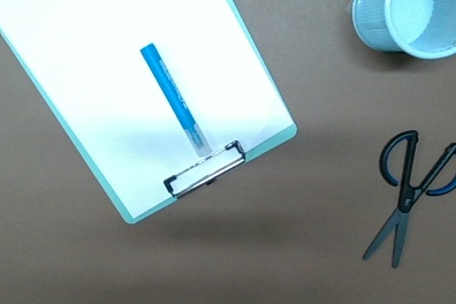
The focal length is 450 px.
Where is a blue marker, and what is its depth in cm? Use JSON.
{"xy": [151, 54], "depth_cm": 45.0}
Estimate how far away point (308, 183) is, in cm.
50.6
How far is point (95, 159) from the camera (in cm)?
49.7
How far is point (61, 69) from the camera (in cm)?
46.7
